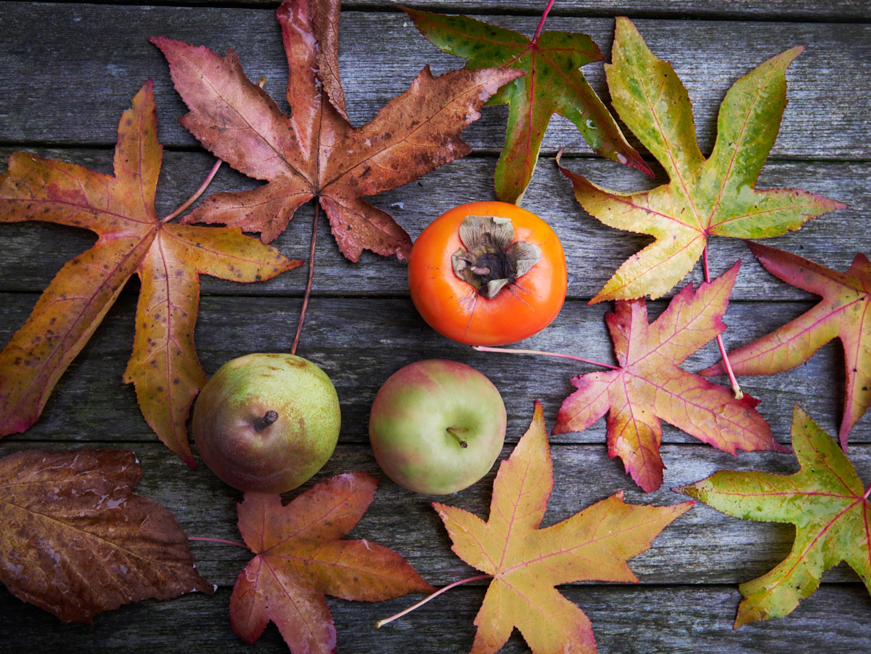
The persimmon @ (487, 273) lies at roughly 0.266 m from the camera.
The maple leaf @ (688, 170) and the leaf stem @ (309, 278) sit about 0.194 m from each other.
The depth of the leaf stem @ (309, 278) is 0.305 m.
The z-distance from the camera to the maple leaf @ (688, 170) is 0.304 m.
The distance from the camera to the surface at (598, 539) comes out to 0.298 m.
